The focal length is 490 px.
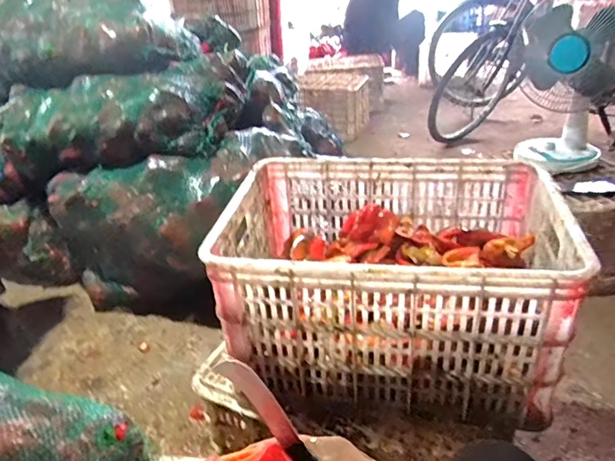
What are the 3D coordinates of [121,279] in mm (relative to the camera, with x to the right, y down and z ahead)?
(-541, 142, 1411)

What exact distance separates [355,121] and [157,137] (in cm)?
157.8

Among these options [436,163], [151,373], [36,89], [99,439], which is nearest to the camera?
[99,439]

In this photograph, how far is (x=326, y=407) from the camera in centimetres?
77.0

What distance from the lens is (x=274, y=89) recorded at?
5.438 ft

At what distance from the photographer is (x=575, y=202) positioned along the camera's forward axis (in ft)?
4.47

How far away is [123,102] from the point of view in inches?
50.38

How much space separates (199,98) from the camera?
1.34 m

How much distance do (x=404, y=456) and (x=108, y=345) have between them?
91.9 cm

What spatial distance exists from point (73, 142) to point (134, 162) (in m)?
0.18

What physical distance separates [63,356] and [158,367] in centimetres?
26.3

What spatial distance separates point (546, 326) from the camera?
2.071ft

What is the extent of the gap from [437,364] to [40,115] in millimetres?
1289

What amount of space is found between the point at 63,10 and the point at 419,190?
115.8 centimetres

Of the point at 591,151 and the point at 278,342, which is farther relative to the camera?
the point at 591,151

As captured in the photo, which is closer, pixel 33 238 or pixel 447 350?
pixel 447 350

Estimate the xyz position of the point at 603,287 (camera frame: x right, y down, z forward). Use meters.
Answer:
(0.904, 0.175, 1.499)

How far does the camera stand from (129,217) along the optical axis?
50.25 inches

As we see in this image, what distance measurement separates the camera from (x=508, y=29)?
2.38 meters

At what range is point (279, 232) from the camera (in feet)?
3.29

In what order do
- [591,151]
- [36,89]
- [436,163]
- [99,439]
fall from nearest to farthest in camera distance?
1. [99,439]
2. [436,163]
3. [36,89]
4. [591,151]

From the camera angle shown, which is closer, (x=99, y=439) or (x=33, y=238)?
(x=99, y=439)

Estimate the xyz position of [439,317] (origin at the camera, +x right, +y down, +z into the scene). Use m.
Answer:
(0.177, 0.117, 0.656)
